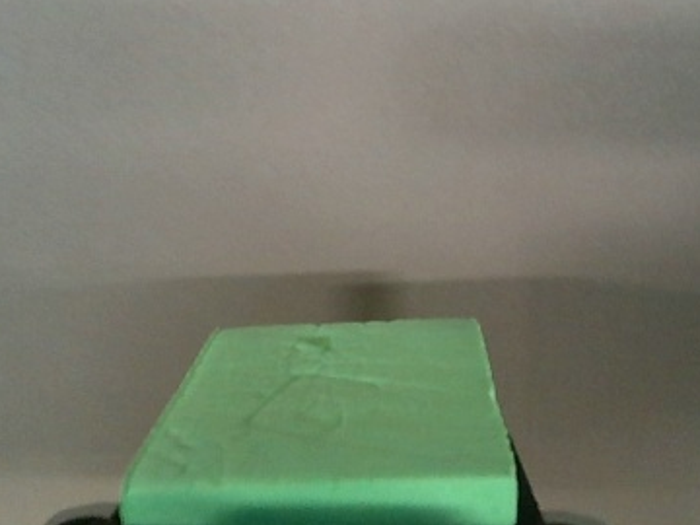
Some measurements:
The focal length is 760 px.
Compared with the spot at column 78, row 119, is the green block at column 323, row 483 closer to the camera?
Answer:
Yep.
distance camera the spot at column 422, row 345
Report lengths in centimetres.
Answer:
Looks like 15 centimetres.
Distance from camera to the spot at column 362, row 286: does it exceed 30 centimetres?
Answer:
Nope.
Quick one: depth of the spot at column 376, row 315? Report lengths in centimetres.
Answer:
That's 21 centimetres.
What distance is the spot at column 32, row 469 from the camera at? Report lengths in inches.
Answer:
Its depth is about 9 inches.
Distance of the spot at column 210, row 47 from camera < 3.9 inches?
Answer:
Nope.
